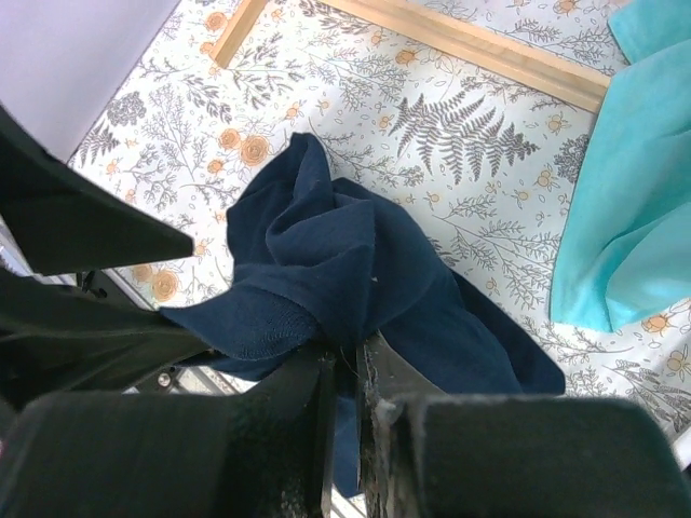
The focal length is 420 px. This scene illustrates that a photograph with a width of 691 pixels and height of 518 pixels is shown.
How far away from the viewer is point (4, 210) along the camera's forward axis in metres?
0.177

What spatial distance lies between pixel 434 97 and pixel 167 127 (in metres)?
0.351

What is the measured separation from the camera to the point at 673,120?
0.356 metres

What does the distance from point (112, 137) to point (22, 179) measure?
19.15 inches

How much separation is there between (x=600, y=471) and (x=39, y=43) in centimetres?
72.6

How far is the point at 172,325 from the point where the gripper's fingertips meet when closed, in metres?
0.078

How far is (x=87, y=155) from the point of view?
23.51 inches

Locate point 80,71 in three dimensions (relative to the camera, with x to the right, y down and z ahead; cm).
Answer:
(-38.6, -27.6, 59.9)

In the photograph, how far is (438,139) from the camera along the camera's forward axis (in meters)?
0.459

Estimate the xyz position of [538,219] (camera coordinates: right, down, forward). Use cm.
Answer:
(18.8, -4.4, 41.9)

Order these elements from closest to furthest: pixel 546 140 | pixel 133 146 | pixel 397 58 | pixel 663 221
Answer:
pixel 663 221 → pixel 546 140 → pixel 397 58 → pixel 133 146

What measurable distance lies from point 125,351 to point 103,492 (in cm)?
15.8

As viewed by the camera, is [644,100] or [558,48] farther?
[558,48]

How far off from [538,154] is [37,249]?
0.424 metres

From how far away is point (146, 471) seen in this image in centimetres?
3.1

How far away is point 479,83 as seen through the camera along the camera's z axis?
0.456 metres

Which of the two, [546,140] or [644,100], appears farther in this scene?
[546,140]

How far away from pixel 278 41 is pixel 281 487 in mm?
588

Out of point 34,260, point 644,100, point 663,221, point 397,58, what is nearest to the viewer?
point 34,260

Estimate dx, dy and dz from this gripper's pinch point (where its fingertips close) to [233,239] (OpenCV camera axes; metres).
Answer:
(-0.125, -0.046, 0.310)

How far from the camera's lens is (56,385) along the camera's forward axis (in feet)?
0.524

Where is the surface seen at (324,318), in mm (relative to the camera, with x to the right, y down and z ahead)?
(-7, 16, 125)

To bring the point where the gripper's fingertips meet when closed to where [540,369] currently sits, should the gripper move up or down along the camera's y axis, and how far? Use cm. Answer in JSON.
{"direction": "down", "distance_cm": 7.9}

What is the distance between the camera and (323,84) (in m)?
0.508

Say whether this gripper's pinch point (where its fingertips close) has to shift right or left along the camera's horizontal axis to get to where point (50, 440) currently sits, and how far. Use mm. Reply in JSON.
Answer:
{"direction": "left", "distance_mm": 23}

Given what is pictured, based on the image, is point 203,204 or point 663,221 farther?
point 203,204

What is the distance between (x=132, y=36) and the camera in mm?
611
